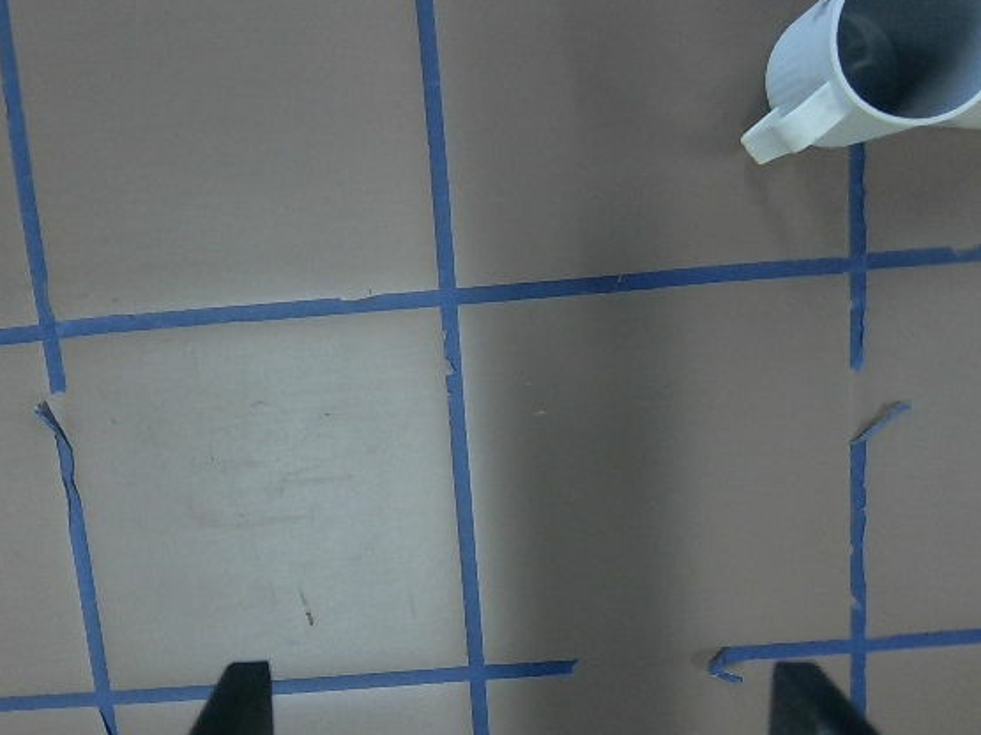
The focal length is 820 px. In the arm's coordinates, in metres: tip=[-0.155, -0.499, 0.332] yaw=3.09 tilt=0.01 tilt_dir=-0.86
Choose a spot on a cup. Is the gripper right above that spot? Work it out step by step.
Cup: at (907, 41)
Going straight down, the gripper lands at: (481, 425)
Error right in the image ≈ 0.236 m
Error up in the image ≈ 0.209 m
Image right, in the arm's axes = (cos(yaw), sin(yaw)) = (cos(3.09), sin(3.09)) = (-0.999, 0.052)
Image up, in the arm's axes = (-sin(yaw), cos(yaw)) = (-0.052, -0.999)
Move = error right × image right + error up × image up = 0.236 × (-0.999, 0.052) + 0.209 × (-0.052, -0.999) = (-0.247, -0.197) m
New position = tip + move = (-0.155, -0.499) + (-0.247, -0.197) = (-0.402, -0.696) m
Length of the move = √((-0.247)² + (-0.197)²) = 0.316 m
Lined up (within 0.02 m)? 0.316 ≥ 0.02, so no
